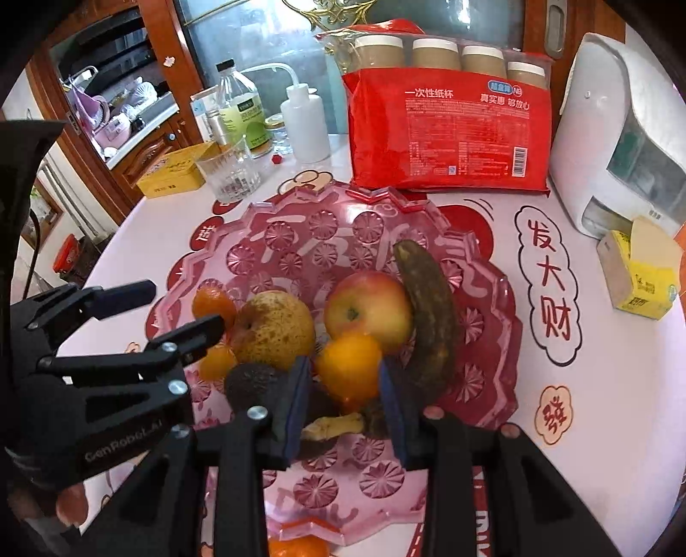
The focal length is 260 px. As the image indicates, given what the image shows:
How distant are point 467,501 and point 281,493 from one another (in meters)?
0.18

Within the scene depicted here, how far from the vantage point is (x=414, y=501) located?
10.7 cm

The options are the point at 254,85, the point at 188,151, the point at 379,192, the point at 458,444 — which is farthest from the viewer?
the point at 188,151

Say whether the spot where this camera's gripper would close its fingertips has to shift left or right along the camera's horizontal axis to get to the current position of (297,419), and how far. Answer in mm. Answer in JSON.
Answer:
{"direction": "left", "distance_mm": 17}

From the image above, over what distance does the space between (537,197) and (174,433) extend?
1.495 feet

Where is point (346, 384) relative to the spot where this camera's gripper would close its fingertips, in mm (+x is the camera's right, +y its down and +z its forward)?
(0, 16, 19)

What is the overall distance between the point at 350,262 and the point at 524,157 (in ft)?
0.88

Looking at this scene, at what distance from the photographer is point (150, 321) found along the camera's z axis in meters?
0.26

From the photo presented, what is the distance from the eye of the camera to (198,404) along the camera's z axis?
6.58 inches

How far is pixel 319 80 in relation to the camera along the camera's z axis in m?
0.36

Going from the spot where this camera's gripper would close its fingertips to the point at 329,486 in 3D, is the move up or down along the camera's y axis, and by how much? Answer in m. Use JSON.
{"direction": "down", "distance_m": 0.083}

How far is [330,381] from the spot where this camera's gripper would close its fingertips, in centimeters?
3.0

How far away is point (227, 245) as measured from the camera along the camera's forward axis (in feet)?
0.74

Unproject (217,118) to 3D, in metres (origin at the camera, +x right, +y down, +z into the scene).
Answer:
(-0.232, -0.324, 0.357)

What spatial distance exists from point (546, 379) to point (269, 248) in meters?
0.29

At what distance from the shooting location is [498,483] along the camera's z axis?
52 millimetres

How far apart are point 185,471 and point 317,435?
0.292 feet

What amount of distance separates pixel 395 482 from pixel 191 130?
5.858 feet

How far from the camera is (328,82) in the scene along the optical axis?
0.36 m

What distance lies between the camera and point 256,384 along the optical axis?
5.58 inches

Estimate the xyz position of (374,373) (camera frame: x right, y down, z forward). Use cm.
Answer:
(1.7, 4.6, 14.8)

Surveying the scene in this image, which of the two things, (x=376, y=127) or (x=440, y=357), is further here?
(x=376, y=127)

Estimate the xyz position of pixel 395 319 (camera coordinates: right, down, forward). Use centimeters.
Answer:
(3.4, 1.6, 16.9)

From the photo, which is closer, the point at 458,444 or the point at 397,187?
the point at 458,444

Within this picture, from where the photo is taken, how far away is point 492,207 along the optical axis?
289 millimetres

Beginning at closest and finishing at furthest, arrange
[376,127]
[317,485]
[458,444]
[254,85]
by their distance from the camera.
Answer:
1. [458,444]
2. [317,485]
3. [376,127]
4. [254,85]

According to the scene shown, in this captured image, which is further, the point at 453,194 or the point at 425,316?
the point at 453,194
